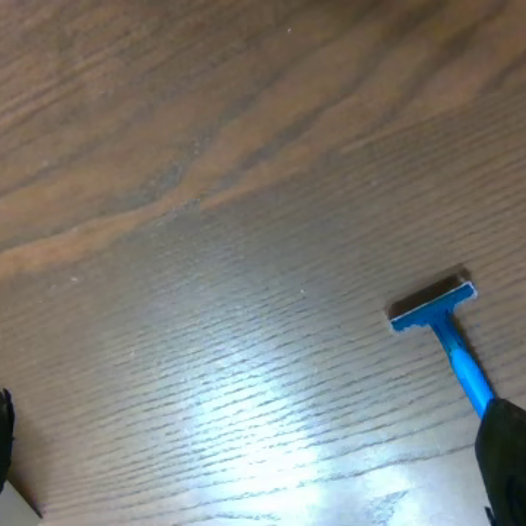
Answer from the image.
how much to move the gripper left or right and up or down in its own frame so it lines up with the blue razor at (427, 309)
You'd move 8.8 cm to the right and 4.4 cm down.
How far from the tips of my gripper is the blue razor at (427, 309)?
About 16.0 cm straight-line.
